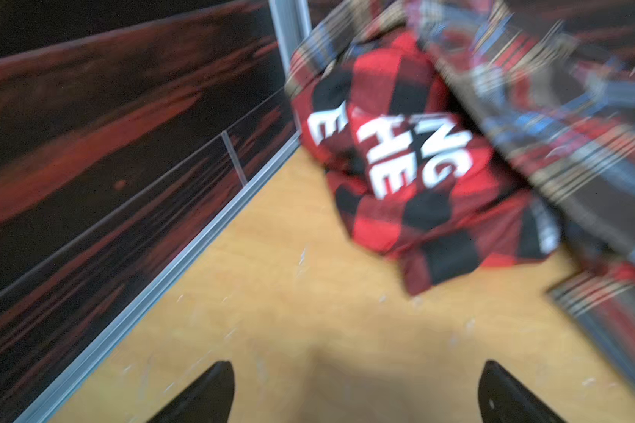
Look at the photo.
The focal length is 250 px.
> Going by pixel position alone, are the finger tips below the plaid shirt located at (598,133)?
yes
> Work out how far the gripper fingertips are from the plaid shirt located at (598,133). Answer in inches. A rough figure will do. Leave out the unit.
10
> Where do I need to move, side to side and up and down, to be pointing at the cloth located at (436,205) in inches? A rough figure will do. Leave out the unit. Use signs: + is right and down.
[+3, -1]
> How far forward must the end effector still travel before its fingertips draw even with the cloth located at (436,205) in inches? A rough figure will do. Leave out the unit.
5
